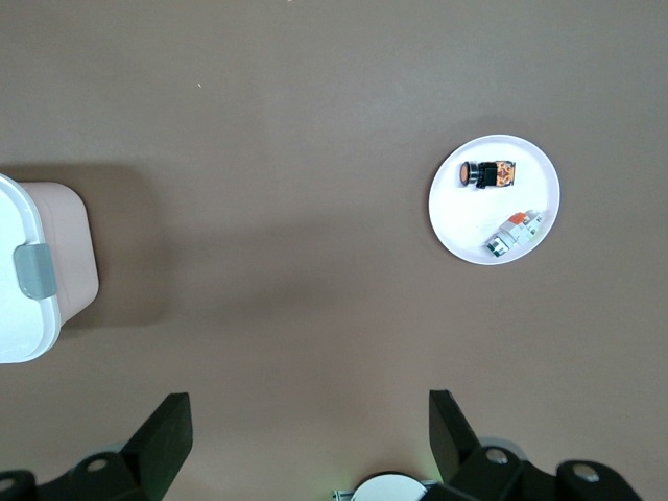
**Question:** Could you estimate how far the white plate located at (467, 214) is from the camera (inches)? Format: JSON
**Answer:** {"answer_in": 23.3}

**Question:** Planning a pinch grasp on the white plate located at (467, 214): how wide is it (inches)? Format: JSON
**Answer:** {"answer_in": 7.3}

